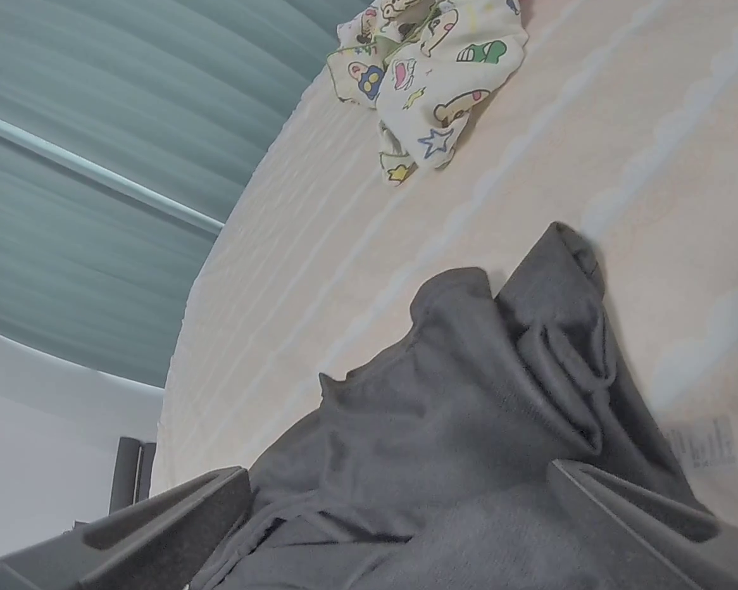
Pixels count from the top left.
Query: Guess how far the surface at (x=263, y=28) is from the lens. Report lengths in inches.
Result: 44.7in
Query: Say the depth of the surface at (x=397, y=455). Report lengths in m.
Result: 0.150m
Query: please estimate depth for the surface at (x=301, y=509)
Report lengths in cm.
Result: 20.3cm
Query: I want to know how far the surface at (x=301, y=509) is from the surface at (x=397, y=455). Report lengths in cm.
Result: 10.9cm
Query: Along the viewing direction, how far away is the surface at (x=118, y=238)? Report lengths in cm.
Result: 154.8cm
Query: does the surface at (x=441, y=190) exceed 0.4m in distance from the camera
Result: no
